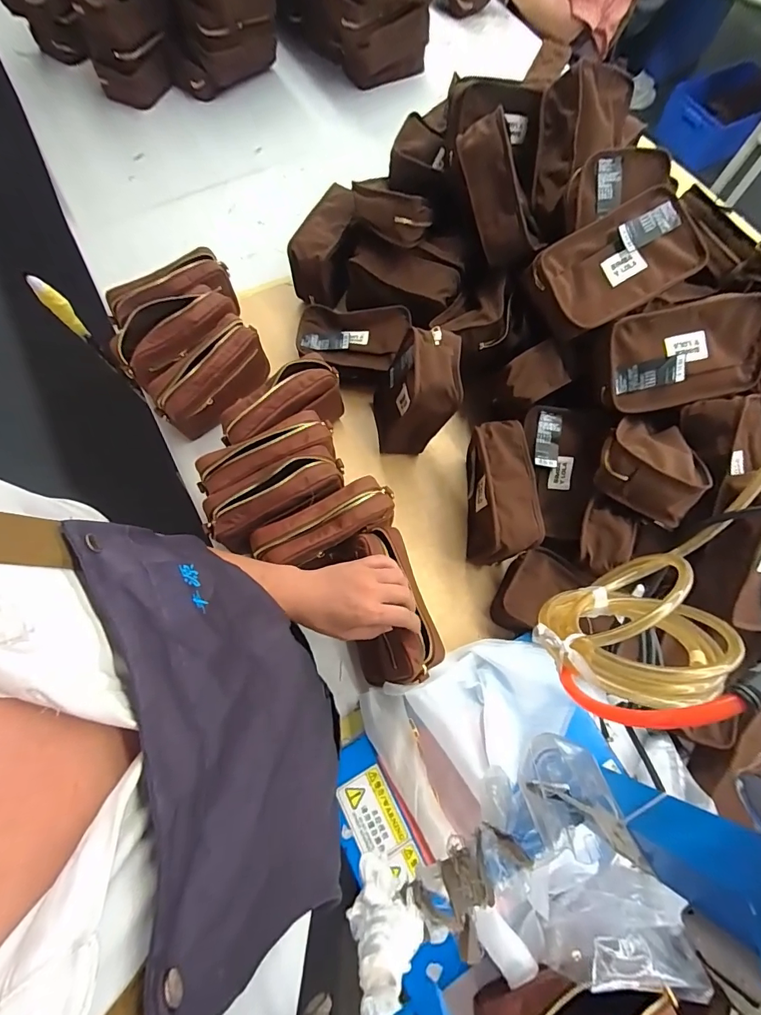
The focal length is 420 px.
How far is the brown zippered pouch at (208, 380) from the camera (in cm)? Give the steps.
Edge pixels: (157, 413), (258, 336)
Physical size ≈ 20.1 cm
Size in pixels = sqrt((258 - 157)^2 + (413 - 336)^2) = 127 px
Depth = focal length * physical size / size in pixels = 420 * 20.1 / 127 = 66.5 cm
